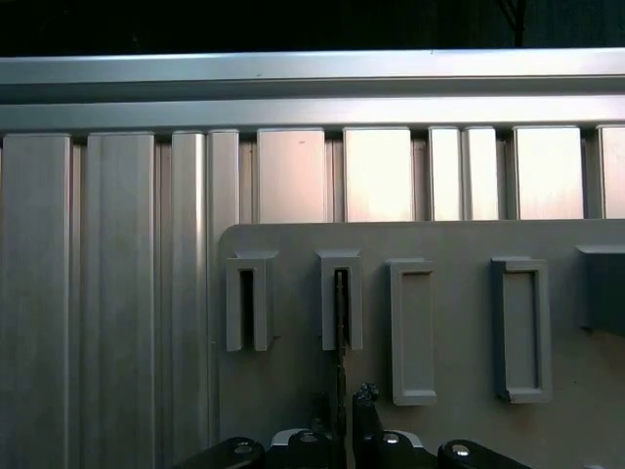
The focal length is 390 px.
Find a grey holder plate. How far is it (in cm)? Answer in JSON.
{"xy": [479, 352], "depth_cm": 16.8}
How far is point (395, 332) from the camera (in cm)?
15.8
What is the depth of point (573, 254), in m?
0.171
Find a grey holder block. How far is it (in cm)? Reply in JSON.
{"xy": [521, 327], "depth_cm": 16.0}
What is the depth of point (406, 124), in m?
0.178
